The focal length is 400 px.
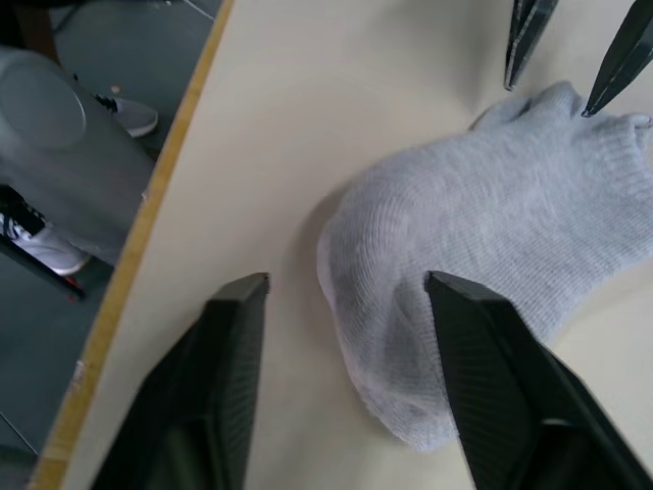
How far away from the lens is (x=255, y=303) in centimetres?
8.5

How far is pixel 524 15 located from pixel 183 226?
15.1 cm

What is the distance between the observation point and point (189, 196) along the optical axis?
134 mm

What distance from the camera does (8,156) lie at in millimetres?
276

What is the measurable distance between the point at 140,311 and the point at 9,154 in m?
0.249

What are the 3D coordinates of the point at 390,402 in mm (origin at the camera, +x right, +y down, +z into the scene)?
(17, 42, 104)

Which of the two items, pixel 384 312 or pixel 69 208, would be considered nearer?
pixel 384 312

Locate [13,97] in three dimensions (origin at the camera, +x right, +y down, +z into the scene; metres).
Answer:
(-0.218, -0.100, 0.272)

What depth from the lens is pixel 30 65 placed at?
0.286m

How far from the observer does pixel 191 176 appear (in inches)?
5.44

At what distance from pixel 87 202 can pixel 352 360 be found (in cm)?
30.5

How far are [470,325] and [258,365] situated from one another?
0.045 metres

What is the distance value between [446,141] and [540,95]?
0.203ft

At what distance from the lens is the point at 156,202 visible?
131mm

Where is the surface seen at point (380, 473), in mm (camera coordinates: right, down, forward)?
(14, 62, 106)

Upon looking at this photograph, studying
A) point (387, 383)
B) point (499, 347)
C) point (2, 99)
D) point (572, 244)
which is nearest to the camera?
point (499, 347)

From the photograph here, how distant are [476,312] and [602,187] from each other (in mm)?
119

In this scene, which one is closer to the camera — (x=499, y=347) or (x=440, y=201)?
(x=499, y=347)

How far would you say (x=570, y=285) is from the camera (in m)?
0.132

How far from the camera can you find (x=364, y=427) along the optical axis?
0.356 feet

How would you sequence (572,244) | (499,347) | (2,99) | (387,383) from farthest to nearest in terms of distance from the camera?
(2,99) → (572,244) → (387,383) → (499,347)

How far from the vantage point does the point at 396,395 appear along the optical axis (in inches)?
4.08

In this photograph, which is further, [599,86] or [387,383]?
[599,86]
